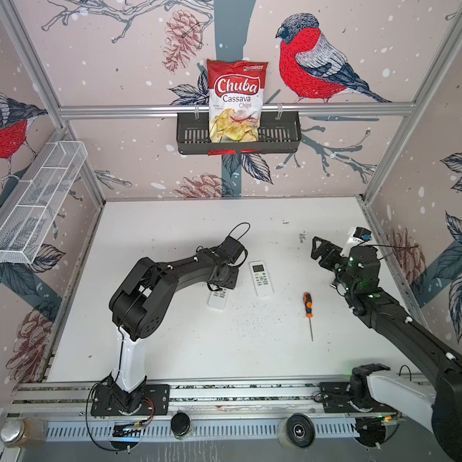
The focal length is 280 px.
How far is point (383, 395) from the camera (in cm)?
59.8
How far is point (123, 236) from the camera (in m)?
1.122
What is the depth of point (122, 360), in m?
0.585
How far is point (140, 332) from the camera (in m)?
0.504
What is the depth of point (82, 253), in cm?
111.8
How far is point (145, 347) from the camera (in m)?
0.595
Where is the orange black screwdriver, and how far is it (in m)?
(307, 299), 0.913 m
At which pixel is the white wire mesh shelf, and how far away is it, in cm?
(19, 240), 70.7 cm
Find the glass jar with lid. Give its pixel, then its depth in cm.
(14, 432), 61.4 cm
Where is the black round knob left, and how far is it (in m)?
(181, 424), 0.625 m
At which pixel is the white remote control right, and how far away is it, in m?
(263, 287), 0.949 m
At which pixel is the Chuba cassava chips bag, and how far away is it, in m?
(235, 88), 0.841 m
